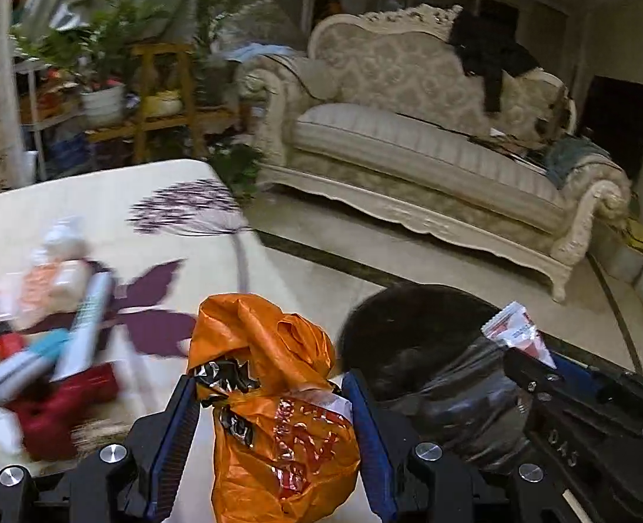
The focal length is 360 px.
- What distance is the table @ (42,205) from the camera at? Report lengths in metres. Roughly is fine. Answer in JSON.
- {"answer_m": 0.31}
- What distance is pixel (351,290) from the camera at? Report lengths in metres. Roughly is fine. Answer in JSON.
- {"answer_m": 1.29}
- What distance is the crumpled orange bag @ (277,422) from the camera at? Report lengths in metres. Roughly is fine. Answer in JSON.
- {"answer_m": 0.10}
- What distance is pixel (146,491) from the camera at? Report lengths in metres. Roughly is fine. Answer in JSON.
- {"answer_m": 0.06}
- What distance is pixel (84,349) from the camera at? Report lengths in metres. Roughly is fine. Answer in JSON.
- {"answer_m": 0.15}
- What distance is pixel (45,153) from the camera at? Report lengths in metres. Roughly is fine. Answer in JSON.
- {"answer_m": 1.04}
